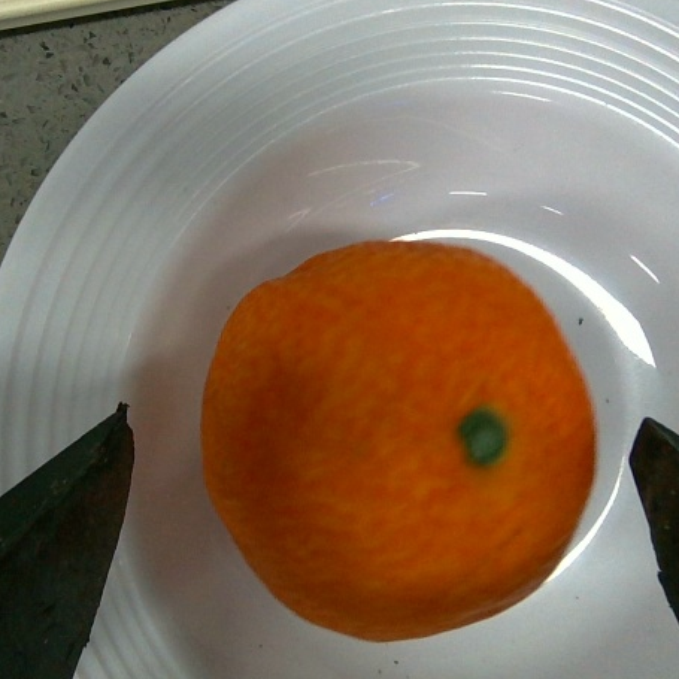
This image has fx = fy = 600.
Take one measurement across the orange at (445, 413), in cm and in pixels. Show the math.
Physical span ≈ 6.4 cm
Edge pixels: (224, 524), (569, 352)
Span in the image = √((569 − 224)² + (524 − 352)²) = 385 px
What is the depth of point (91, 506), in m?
0.084
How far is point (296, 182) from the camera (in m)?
0.135
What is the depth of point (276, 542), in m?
0.088
